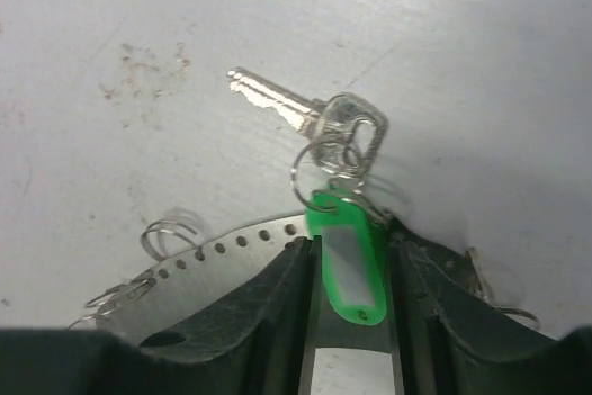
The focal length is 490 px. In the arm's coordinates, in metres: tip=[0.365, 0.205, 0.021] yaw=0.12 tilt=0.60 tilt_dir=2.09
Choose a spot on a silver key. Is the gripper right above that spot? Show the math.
Silver key: at (311, 112)
Where the gripper would land: (359, 235)
Offset right in the picture ≈ -0.017 m
Offset up in the picture ≈ 0.037 m
Picture right, in the arm's axes = (cos(yaw), sin(yaw)) = (cos(0.12), sin(0.12)) = (0.993, 0.120)
Picture up, in the arm's axes = (-sin(yaw), cos(yaw)) = (-0.120, 0.993)
Move = offset right * picture right + offset up * picture up = -0.017 * (0.993, 0.120) + 0.037 * (-0.120, 0.993) = (-0.021, 0.035) m
Target = tip + move = (0.365, 0.205) + (-0.021, 0.035) = (0.344, 0.240) m
Distance to move = sqrt((-0.021)^2 + 0.035^2) = 0.041 m
Lined up (within 0.02 m)? 0.041 >= 0.02, so no
